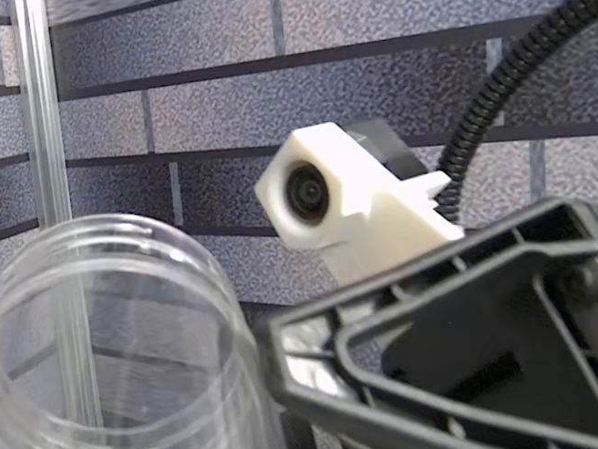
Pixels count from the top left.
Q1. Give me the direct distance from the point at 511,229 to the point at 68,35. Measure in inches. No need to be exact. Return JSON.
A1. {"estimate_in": 27}

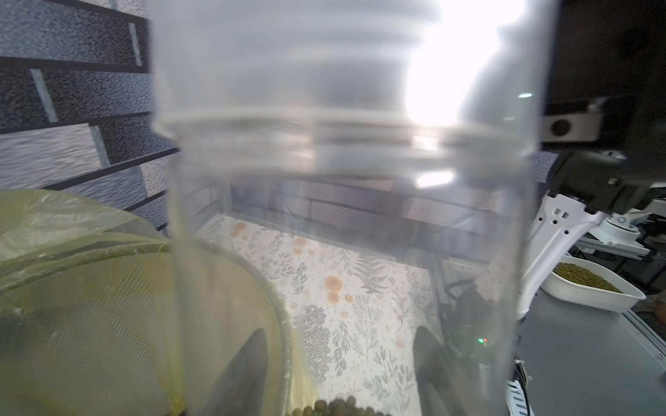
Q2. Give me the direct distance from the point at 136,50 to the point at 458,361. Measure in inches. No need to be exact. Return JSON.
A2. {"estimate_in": 31}

